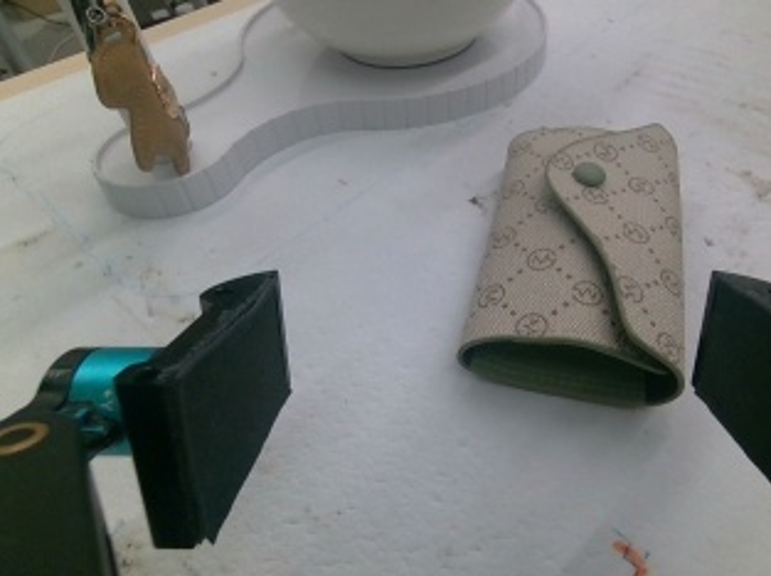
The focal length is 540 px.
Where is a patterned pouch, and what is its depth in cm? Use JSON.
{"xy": [575, 318], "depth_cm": 14.2}
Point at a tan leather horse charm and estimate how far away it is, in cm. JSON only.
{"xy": [134, 87], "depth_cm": 17.7}
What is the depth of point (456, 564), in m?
0.13
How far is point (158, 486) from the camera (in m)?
0.07
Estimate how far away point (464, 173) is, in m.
0.23
